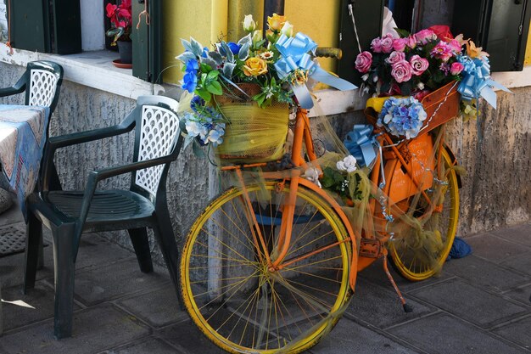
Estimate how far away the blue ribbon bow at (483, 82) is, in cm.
426.2
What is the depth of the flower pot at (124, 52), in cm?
487.1
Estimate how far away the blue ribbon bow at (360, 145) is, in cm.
414.5
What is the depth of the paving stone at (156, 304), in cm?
414.5
